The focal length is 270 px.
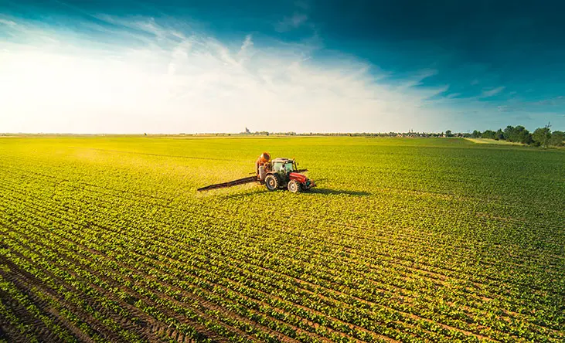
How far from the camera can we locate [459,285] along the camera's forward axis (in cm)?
834

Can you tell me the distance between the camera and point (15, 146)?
6888 centimetres

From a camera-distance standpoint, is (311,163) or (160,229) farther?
(311,163)

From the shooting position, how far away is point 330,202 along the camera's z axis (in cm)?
1769

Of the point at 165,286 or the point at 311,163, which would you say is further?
the point at 311,163

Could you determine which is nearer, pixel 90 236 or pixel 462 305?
pixel 462 305

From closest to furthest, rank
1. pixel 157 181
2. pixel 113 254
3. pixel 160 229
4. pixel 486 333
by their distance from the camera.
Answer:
1. pixel 486 333
2. pixel 113 254
3. pixel 160 229
4. pixel 157 181

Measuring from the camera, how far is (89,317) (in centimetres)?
677

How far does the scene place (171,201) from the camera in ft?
58.4

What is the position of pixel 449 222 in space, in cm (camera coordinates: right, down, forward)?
(881, 267, 1416)

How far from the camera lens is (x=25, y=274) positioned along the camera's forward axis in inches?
341

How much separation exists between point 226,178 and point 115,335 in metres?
20.6

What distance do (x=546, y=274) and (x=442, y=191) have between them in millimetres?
12694

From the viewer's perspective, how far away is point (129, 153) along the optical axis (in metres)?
55.8

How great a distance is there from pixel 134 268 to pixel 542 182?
33.7 metres

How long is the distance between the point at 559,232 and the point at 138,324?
18060 mm

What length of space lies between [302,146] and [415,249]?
6764 centimetres

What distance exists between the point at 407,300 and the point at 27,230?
51.8 feet

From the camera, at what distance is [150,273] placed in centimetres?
880

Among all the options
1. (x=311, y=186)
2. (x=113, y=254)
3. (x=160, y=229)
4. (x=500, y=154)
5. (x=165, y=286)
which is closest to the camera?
(x=165, y=286)

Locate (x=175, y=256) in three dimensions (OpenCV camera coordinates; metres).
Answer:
(-3.97, 3.18, 9.98)

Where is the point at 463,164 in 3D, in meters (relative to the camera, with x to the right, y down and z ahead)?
(24.88, -0.90, 36.91)

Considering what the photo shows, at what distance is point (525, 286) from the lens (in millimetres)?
8312
